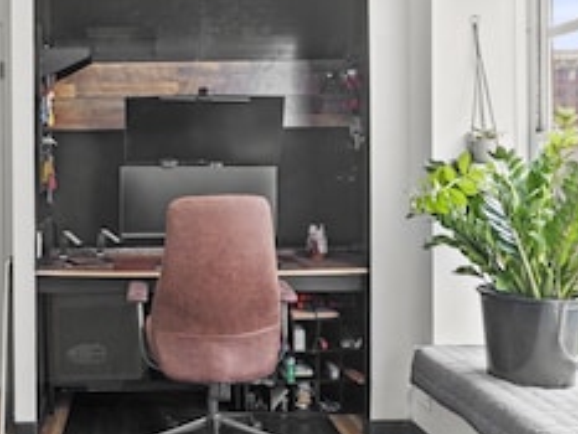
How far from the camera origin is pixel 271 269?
118 inches

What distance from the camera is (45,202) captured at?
3530 millimetres

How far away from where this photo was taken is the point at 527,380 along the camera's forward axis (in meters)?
2.86

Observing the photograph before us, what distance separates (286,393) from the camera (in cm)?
385

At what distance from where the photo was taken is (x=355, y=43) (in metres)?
3.80

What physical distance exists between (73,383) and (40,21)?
67.8 inches

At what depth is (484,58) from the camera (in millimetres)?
3489

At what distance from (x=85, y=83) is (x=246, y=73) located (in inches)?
33.2

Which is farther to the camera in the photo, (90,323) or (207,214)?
(90,323)

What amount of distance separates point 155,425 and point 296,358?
783 mm

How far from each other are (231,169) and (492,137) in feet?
4.13

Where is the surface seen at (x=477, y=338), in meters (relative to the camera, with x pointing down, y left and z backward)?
(0.51, -0.76, -3.55)

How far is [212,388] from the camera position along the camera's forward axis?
310 centimetres

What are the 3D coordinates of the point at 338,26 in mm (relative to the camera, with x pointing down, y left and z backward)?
(-985, -224, -4000)

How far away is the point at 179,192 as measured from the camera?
3911 mm

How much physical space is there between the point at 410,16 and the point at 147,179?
1.47 meters

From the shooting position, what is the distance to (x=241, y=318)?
298cm

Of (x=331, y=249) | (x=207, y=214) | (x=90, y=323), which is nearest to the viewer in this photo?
(x=207, y=214)

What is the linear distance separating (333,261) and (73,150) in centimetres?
150

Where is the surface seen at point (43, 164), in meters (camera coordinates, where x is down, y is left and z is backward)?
(-0.25, 1.17, -3.43)

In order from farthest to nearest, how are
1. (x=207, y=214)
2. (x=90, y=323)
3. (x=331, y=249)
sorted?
(x=331, y=249)
(x=90, y=323)
(x=207, y=214)

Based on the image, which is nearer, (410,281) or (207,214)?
(207,214)

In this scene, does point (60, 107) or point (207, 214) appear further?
point (60, 107)
